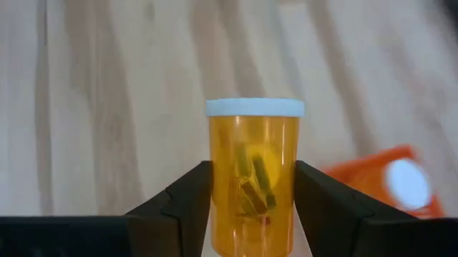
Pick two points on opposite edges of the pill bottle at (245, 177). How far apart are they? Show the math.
Physical size ≈ 3.3 cm
Opposite edges: (213, 177), (293, 177)
Size in the image = 293 − 213 = 80 px
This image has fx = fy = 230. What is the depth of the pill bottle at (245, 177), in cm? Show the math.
Distance = focal length × physical size / size in the image = 230 × 3.3 / 80 = 9.5 cm
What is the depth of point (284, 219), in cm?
9.4
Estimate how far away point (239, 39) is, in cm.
31.0
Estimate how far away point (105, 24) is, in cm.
29.6
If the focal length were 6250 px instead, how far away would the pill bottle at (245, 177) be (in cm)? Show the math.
Distance = focal length × physical size / size in the image = 6250 × 3.3 / 80 = 257.8 cm
